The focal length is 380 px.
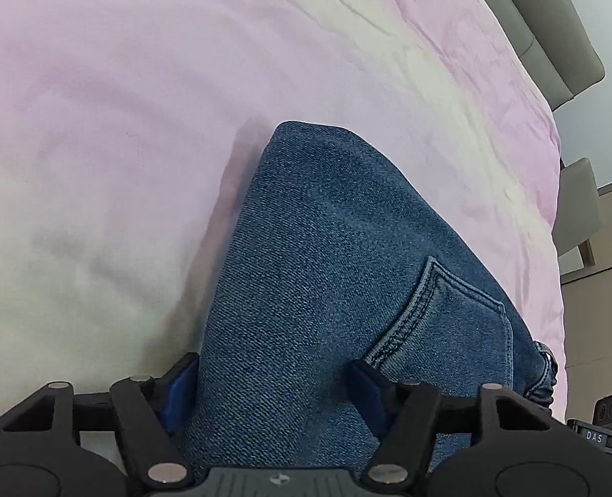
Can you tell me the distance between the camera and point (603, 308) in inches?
62.55

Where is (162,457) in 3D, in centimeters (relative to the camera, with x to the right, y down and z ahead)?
(-2.8, 4.1, 6.2)

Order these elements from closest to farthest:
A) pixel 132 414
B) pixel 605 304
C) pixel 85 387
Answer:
pixel 132 414
pixel 85 387
pixel 605 304

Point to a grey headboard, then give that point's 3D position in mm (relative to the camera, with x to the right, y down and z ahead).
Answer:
[549,29], at (906, -823, 1005)

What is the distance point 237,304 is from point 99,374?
0.192 feet

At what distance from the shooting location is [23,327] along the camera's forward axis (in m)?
0.103

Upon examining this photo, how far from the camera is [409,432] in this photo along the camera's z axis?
7.4 cm

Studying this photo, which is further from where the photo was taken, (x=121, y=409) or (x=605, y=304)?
(x=605, y=304)

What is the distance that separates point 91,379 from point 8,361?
1.27 inches

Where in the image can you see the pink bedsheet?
[51, 115]

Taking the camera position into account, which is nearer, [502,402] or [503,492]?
[503,492]

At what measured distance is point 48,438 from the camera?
0.058m

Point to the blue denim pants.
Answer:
(327,261)

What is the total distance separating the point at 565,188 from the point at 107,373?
5.283 ft

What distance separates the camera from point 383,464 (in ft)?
0.206

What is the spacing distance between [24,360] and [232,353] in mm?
76

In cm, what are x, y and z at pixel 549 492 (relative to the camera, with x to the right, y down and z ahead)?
(4.4, 4.2, 4.6)

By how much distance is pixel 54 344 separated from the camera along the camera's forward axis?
0.358 ft

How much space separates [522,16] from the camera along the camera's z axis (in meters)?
0.984

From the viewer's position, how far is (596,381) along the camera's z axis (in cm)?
146.1
